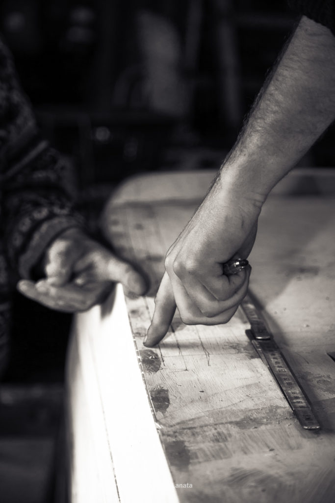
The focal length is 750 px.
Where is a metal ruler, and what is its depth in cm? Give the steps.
Position in the image: (278, 366)
Edges: (243, 299), (313, 430)
Span in the image = √((313 − 243)² + (430 − 299)²) = 149 px
Real span ≈ 14.5 cm
Depth = focal length × real span / span in the image = 750 × 14.5 / 149 = 73.0 cm
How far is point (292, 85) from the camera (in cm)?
68.6
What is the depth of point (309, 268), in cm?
95.1
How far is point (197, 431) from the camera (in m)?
0.662
